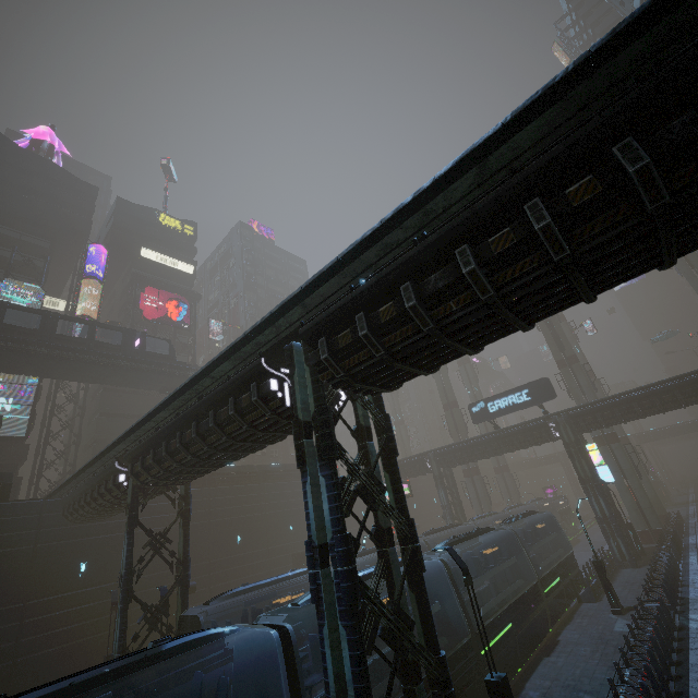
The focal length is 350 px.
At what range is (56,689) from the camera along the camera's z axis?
6324mm

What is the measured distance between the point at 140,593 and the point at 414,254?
32.2m

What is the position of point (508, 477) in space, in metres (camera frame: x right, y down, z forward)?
(23.69, 19.00, 51.75)

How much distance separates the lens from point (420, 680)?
8703 millimetres

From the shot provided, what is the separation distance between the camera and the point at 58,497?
25.5 metres

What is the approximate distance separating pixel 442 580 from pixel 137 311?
48.9 metres

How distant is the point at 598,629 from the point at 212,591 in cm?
2745

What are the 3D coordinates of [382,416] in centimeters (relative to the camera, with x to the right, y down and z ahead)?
(104, 209, 1086)

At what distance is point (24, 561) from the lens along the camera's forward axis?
22.5 metres

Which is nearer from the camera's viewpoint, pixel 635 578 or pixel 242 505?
pixel 635 578

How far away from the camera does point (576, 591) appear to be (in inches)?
849

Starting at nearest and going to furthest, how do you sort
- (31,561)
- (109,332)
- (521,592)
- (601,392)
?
1. (521,592)
2. (31,561)
3. (109,332)
4. (601,392)

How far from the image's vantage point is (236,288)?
6291 cm

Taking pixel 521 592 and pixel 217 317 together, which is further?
pixel 217 317

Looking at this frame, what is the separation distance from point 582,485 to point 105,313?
64.9 metres

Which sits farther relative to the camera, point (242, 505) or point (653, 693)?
point (242, 505)

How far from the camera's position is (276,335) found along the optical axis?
10.2 m

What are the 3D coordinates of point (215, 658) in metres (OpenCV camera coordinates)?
(-5.24, 12.13, 13.69)

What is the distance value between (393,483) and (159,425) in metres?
11.0

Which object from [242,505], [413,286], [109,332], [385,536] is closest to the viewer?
[413,286]

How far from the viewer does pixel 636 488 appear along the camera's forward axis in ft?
111

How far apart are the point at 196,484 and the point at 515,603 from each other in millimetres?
27340

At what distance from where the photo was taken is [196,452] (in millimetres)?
13688
